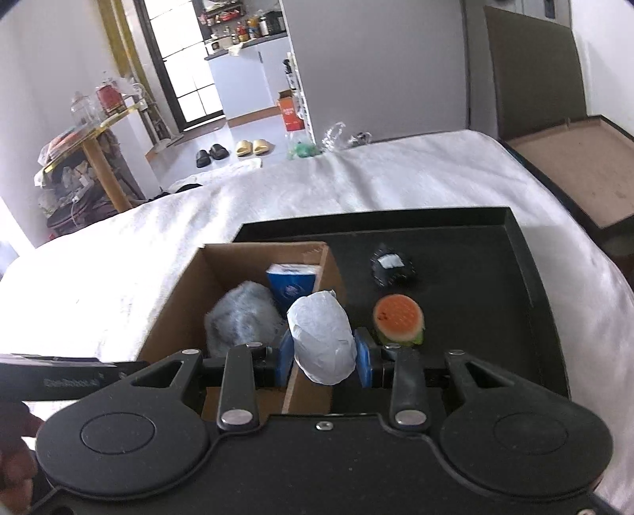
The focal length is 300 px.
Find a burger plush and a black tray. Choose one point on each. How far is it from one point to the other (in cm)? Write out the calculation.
Burger plush: pixel (398, 318), depth ≈ 28.2 cm
Black tray: pixel (514, 316), depth ≈ 28.1 cm
Difference in the image plane ≈ 14.2 cm
Depth difference = 28.2 - 28.1 = 0.1 cm
Distance = √(difference in the image plane² + depth difference²) = √(14.2² + 0.1²) = 14.2 cm
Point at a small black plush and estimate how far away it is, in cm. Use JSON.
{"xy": [393, 264], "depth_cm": 34.9}
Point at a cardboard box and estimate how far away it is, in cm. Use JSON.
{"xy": [178, 293], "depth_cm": 27.6}
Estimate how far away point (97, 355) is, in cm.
35.6
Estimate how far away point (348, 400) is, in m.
0.258
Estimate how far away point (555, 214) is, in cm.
36.2
